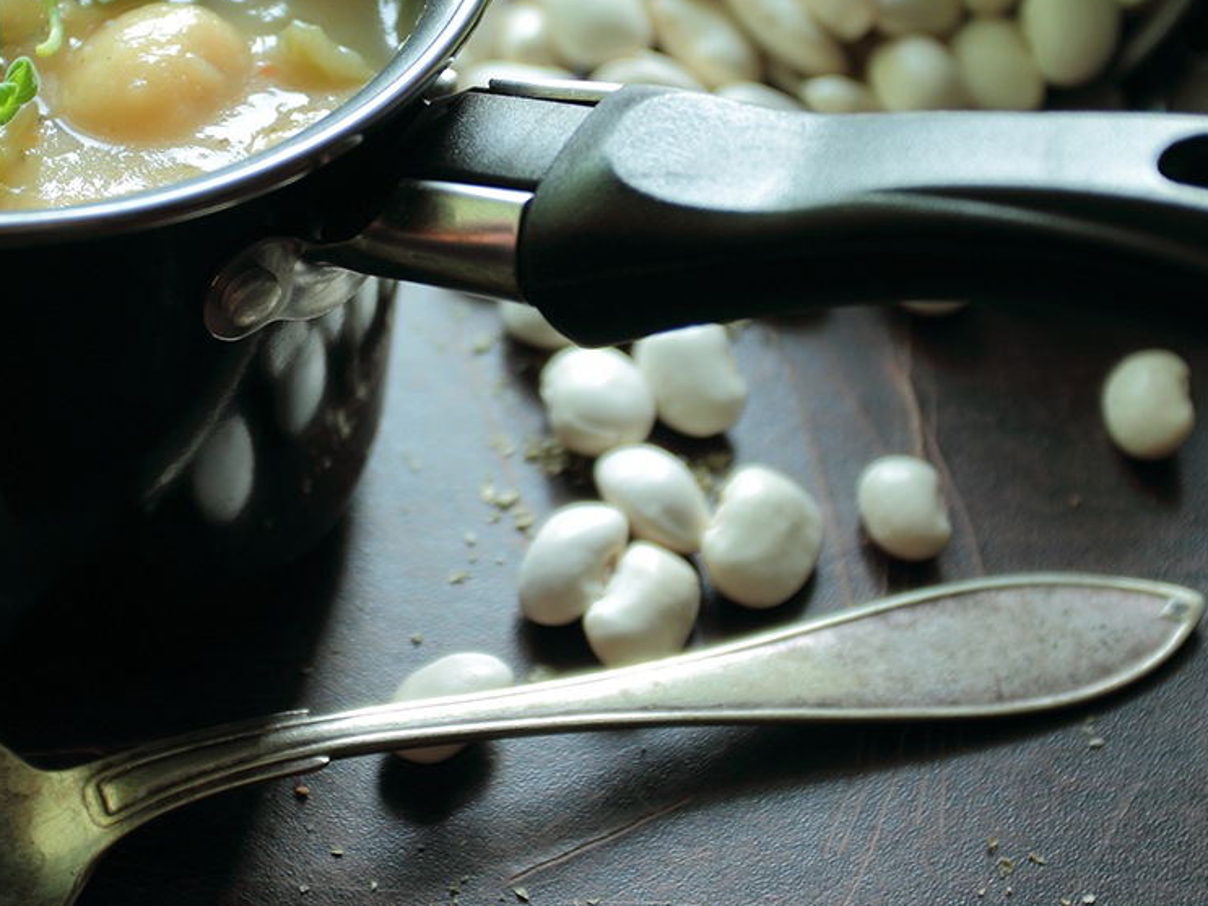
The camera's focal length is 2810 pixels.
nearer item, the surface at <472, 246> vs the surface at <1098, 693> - The surface at <472, 246>
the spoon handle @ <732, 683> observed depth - 35.6 cm
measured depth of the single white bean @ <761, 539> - 37.6 cm
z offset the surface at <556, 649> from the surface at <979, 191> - 7.7 cm
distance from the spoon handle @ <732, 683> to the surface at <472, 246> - 8.0 cm
